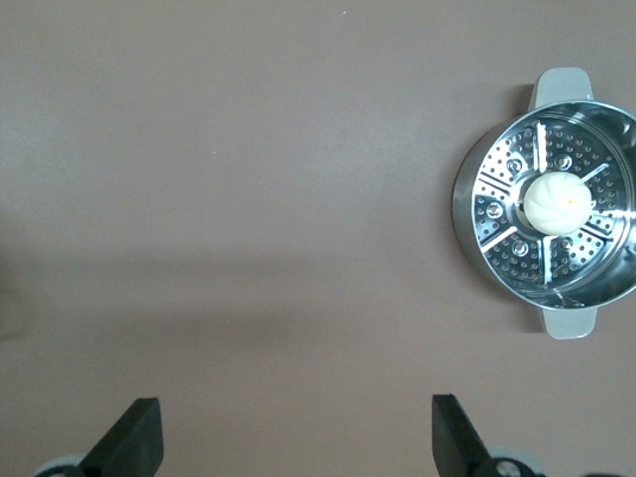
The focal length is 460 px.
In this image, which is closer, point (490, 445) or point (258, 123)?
point (258, 123)

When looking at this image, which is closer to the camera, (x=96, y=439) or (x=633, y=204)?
(x=633, y=204)

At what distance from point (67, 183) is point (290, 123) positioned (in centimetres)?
29.1

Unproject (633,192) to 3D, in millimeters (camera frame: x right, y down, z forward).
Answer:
(390, -56, 553)

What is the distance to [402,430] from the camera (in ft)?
2.000

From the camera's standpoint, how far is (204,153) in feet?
1.891

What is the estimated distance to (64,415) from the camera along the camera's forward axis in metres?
0.611

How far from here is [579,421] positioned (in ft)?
1.993

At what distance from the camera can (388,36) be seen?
1.838ft

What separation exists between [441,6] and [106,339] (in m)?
0.599

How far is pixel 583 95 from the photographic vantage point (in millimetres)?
502

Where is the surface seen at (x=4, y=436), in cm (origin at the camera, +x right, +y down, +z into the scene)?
(-41.5, 26.1, 61.3)

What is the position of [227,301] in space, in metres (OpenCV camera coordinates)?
(-0.117, 0.082, 0.595)

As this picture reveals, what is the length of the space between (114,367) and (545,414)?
0.575m

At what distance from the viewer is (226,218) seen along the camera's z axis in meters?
0.584

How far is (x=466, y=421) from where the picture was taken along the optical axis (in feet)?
0.419

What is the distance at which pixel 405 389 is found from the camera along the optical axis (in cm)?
60.4

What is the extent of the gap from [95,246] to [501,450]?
1.959ft

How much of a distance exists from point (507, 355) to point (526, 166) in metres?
0.247

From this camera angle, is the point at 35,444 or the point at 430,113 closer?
the point at 430,113

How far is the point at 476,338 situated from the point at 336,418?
21.3 centimetres
